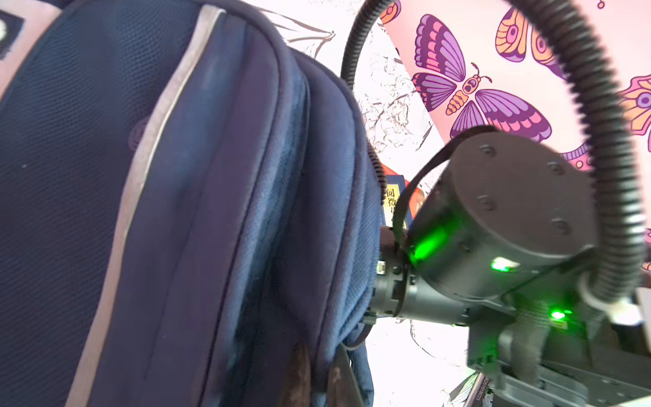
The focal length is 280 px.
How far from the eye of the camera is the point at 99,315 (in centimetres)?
11.4

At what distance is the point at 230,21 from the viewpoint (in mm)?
108

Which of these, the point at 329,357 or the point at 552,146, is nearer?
the point at 329,357

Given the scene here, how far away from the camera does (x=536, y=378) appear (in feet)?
0.47

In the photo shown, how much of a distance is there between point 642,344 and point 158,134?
0.23 m

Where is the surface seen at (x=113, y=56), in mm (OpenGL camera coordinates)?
(-90, 58, -116)

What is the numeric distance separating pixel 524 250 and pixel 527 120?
1.820 feet

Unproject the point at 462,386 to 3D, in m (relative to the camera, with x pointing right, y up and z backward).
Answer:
(0.206, -0.259, -0.434)

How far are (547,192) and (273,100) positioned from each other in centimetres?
11.7

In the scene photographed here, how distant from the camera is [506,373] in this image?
0.15 m

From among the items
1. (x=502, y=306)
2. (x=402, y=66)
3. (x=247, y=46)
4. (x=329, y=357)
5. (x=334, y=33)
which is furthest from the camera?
(x=402, y=66)

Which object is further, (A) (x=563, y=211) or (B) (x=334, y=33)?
(B) (x=334, y=33)

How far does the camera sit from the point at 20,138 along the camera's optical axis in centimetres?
11.7

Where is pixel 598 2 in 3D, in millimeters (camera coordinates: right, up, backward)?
(405, 279, -426)

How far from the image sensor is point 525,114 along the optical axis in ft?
1.76

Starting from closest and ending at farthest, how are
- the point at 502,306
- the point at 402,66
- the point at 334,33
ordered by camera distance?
the point at 502,306
the point at 334,33
the point at 402,66

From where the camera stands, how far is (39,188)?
0.394ft

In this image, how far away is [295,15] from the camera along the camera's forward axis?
45.6cm

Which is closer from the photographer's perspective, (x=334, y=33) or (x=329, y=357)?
(x=329, y=357)

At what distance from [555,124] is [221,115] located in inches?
24.31

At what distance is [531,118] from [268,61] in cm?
60.4

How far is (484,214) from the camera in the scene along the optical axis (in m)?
0.11

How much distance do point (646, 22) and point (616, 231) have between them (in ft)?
1.78
